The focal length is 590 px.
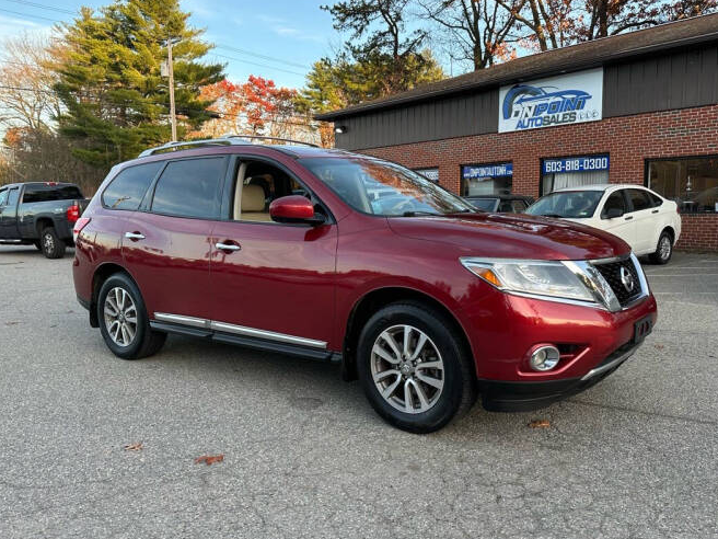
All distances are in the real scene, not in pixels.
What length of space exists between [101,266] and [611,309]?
4286mm

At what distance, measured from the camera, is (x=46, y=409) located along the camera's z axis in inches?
160

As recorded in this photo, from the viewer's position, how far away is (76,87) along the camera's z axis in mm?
38994

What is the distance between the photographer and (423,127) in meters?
19.4

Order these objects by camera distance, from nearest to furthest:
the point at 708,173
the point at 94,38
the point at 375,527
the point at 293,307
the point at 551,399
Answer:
the point at 375,527
the point at 551,399
the point at 293,307
the point at 708,173
the point at 94,38

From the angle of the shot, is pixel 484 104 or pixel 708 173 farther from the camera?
pixel 484 104

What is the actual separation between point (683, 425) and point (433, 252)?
1.87 metres

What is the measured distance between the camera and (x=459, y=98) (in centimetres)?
1803

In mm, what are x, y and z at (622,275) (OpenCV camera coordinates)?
(1591, 37, 3508)

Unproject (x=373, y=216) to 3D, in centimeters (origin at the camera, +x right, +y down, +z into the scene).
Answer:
(9, -33, 369)

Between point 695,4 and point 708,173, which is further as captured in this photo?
point 695,4

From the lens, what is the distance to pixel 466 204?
15.3ft

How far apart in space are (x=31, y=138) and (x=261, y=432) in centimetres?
5054

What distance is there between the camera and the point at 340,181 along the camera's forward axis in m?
4.10

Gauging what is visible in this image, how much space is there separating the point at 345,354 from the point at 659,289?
21.7ft

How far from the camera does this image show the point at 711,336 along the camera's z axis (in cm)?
570

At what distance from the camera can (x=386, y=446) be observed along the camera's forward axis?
3.32m

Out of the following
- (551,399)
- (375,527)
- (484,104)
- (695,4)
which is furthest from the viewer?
(695,4)

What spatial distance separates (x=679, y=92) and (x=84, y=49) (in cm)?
3796

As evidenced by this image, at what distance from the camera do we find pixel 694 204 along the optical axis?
13250mm

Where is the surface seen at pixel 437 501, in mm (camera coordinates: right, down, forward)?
(365, 1077, 2720)

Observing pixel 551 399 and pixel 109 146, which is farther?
pixel 109 146

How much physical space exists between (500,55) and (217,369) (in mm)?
29720
